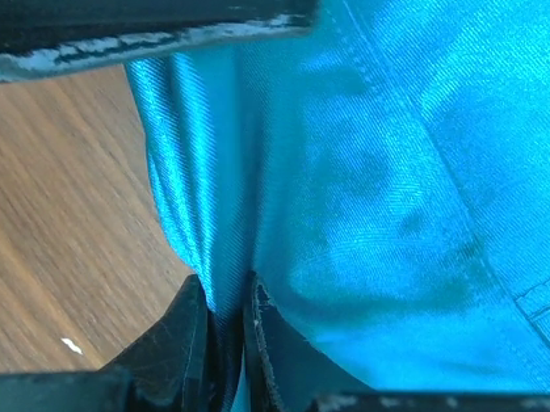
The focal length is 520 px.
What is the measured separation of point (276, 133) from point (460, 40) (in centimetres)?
4.6

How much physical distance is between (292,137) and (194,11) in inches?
1.96

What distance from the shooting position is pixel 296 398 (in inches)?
2.69

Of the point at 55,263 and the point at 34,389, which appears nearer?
the point at 34,389

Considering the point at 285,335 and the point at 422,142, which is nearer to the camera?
the point at 285,335

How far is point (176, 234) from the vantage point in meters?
0.138

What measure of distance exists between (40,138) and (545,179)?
0.142 meters

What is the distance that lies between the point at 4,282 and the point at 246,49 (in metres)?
0.126

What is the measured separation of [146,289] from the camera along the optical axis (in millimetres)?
165

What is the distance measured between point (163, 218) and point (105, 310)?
0.166 feet

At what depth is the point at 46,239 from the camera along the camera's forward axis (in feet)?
0.557

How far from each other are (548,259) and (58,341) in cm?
15.9

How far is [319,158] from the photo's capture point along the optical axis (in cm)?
13.1

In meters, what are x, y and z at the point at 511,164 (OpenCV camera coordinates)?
(0.054, -0.009, 0.124)

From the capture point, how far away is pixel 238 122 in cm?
12.7

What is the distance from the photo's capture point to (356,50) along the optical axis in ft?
0.400

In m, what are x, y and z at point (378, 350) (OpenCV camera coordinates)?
(0.028, 0.040, 0.143)

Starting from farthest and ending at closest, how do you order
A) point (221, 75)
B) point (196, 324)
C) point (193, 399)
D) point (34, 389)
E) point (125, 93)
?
point (125, 93)
point (221, 75)
point (196, 324)
point (193, 399)
point (34, 389)

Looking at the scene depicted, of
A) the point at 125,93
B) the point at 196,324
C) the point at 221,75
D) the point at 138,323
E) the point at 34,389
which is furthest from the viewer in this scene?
the point at 138,323

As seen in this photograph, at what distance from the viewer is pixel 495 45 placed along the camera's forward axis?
0.117 m

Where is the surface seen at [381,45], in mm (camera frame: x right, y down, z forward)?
(24, -36, 121)

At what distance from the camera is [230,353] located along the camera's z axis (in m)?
0.123

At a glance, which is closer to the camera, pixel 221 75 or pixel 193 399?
pixel 193 399
